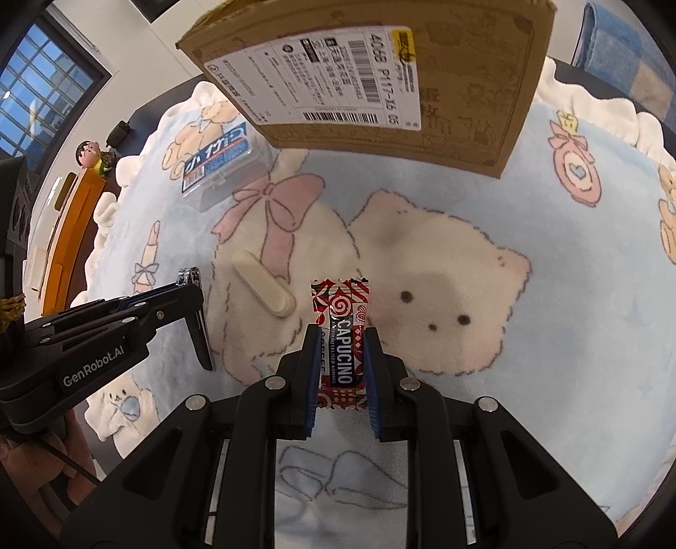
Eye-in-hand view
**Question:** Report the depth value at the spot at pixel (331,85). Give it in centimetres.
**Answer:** 11.9 cm

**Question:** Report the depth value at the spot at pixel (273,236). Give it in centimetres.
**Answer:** 18.7 cm

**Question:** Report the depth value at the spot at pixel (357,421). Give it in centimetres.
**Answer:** 13.4 cm

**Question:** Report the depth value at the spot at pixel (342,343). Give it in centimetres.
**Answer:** 11.2 cm

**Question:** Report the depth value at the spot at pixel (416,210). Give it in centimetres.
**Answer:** 16.1 cm

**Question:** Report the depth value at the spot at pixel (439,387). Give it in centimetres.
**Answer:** 12.8 cm

